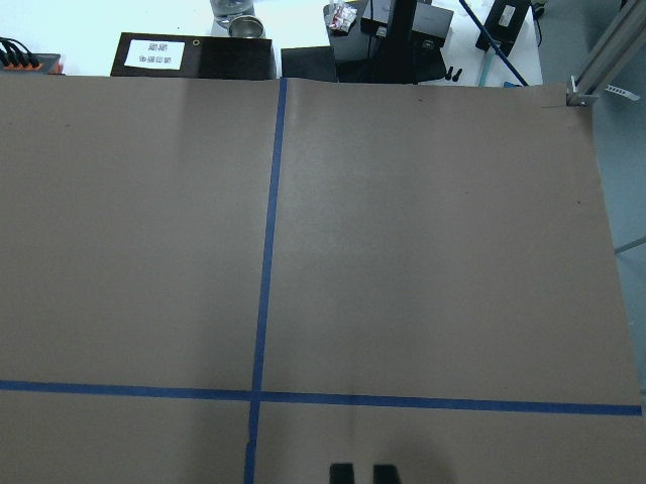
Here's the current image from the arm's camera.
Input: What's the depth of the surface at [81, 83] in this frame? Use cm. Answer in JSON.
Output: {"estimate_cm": 63.3}
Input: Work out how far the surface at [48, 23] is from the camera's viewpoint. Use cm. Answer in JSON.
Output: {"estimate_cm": 74.7}
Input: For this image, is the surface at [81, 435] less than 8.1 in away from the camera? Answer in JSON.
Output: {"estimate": false}
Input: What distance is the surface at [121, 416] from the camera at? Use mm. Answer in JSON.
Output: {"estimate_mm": 491}
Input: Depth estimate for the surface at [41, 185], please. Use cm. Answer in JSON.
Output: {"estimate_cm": 58.1}
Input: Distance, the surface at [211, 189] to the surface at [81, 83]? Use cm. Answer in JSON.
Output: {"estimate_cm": 24.9}
